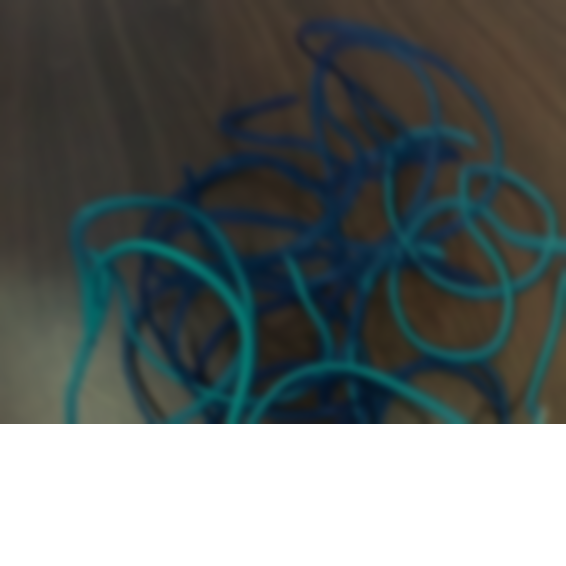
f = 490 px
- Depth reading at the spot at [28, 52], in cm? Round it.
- 26 centimeters
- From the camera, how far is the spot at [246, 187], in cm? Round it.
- 19 centimeters
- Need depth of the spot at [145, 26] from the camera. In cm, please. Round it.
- 25 centimeters
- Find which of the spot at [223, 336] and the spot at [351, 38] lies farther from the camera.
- the spot at [351, 38]
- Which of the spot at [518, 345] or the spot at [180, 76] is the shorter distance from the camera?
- the spot at [518, 345]
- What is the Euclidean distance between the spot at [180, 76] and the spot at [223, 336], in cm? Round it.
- 13 centimeters
